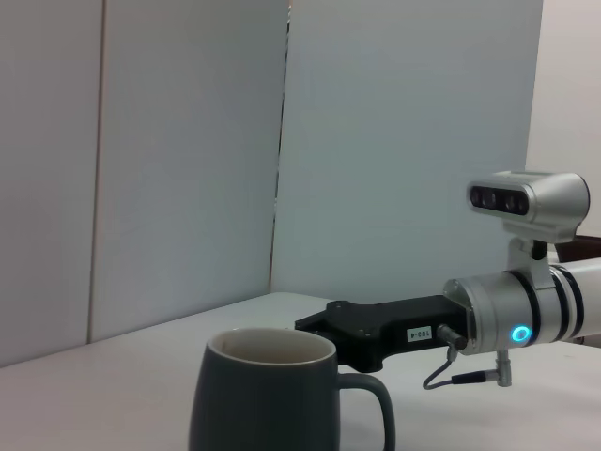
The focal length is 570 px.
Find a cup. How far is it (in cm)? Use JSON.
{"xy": [267, 391], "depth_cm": 28.7}
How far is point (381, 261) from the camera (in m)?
0.92
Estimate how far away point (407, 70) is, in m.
0.89
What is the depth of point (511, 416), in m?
0.49
